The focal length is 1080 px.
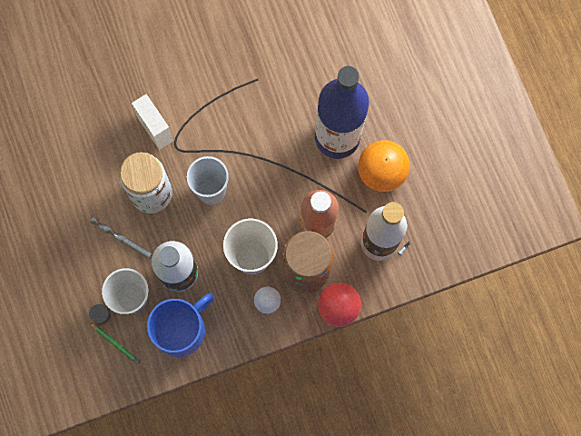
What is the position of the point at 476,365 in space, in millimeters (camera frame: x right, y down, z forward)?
(416, 330, 2422)

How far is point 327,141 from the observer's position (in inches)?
67.59

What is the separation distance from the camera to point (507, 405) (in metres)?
2.404

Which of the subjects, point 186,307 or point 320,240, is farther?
point 186,307

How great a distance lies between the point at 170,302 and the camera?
1.672m

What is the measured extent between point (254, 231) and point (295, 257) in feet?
0.427

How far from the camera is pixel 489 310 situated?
2448 mm

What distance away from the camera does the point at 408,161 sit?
1.738m

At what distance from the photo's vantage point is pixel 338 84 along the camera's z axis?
1.531 meters

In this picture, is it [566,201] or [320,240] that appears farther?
[566,201]

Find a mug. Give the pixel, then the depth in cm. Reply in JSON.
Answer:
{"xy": [178, 325], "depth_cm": 173.4}

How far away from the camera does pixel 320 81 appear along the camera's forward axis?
1826 mm

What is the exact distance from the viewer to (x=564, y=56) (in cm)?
257.6

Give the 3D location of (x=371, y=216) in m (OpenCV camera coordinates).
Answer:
(0.122, -0.002, 1.627)

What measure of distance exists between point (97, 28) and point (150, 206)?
34.3 cm

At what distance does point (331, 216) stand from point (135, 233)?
1.106 ft

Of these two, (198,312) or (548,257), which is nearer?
(198,312)

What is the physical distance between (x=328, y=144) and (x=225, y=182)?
0.175 m

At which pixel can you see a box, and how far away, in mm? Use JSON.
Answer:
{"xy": [152, 122], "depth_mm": 1725}
